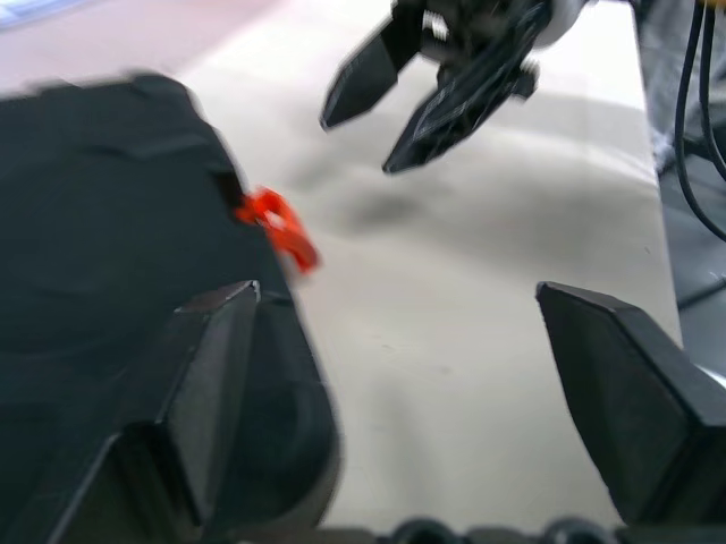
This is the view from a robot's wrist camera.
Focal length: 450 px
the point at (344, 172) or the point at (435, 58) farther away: The point at (344, 172).
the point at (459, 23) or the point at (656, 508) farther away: The point at (459, 23).
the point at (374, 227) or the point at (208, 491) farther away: The point at (374, 227).
